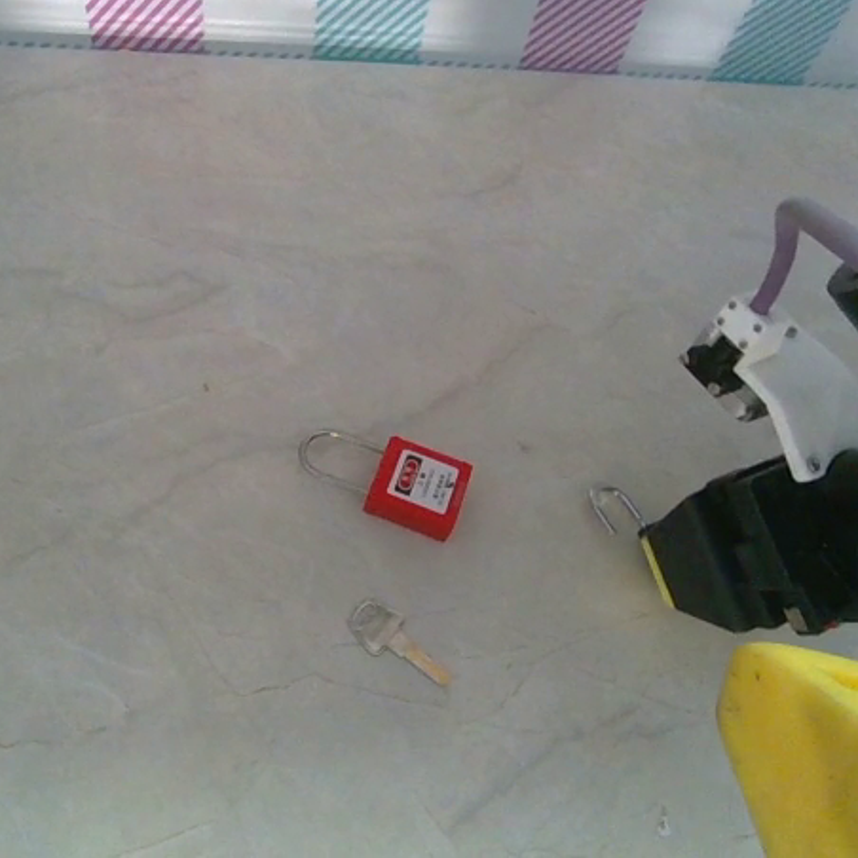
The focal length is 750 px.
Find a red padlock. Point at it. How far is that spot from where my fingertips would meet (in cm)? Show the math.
Where the fingertips would meet: pixel (344, 687), depth ≈ 9.3 cm
Red padlock: pixel (416, 488), depth ≈ 37.0 cm
Forward = object depth - fingertip depth = 37.0 - 9.3 = 27.7 cm
Right of the fingertips ≈ 3.8 cm
Down from the fingertips ≈ 0.6 cm
Straight-line distance = sqrt(forward^2 + right^2 + down^2) = sqrt(27.7^2 + 3.8^2 + 0.6^2) = 28.0 cm
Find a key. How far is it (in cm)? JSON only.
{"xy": [397, 640], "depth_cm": 34.9}
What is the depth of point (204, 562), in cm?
36.1
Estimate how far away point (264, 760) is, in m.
0.32
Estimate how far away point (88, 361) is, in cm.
41.5
